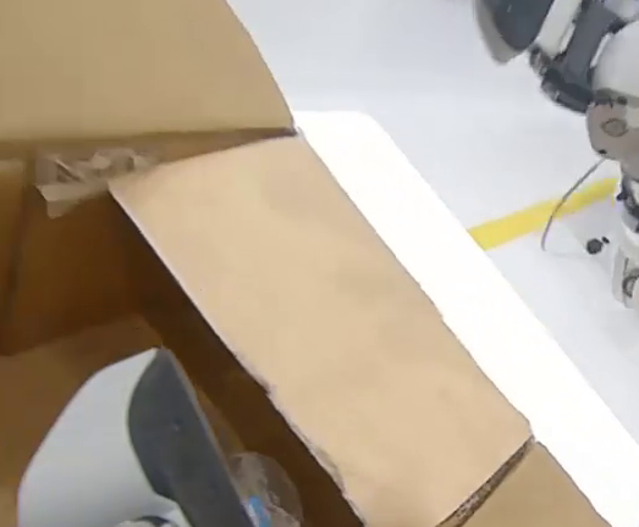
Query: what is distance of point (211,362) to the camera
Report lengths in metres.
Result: approx. 0.418 m
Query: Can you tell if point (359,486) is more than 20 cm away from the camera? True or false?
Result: true
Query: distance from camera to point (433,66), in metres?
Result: approx. 2.855 m
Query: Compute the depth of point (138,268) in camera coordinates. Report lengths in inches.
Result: approx. 16.0 in
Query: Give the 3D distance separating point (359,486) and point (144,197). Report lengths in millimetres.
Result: approx. 176 mm
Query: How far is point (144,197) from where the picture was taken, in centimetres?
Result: approx. 31.9 cm
